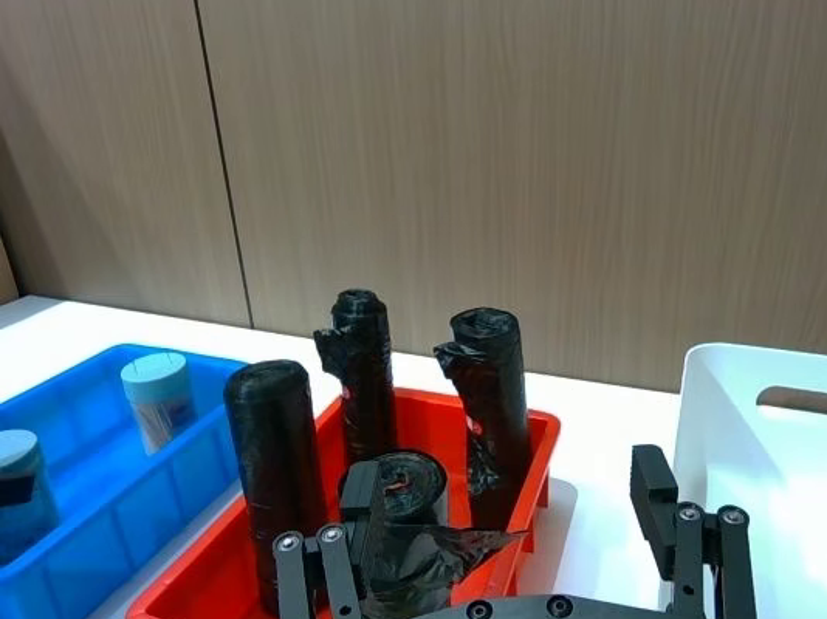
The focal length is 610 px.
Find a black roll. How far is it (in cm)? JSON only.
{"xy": [267, 396], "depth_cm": 31.9}
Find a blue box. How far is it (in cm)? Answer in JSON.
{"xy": [126, 500], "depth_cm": 38.7}
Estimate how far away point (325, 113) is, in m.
0.624
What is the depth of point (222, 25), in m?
0.624
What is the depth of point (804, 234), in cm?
52.4
